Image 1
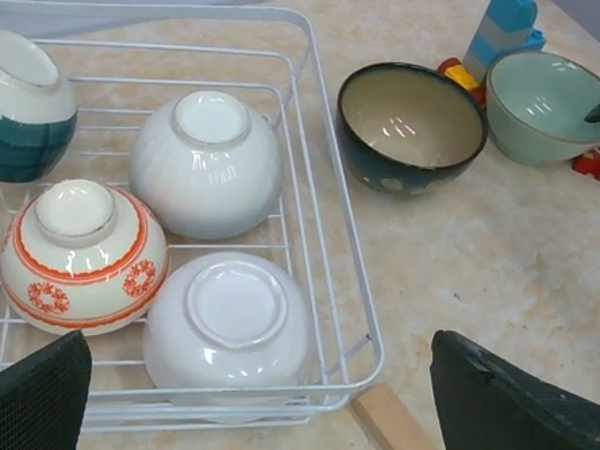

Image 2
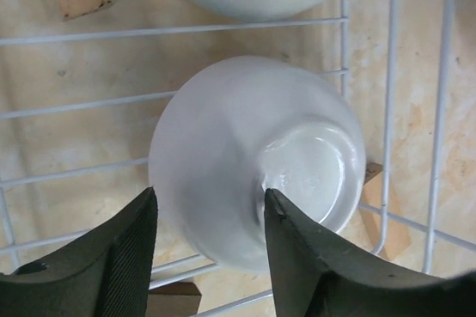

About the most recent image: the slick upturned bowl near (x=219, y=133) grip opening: 10 centimeters
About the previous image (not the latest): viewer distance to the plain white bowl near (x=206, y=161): 40 centimeters
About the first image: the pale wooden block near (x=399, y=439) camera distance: 37 centimeters
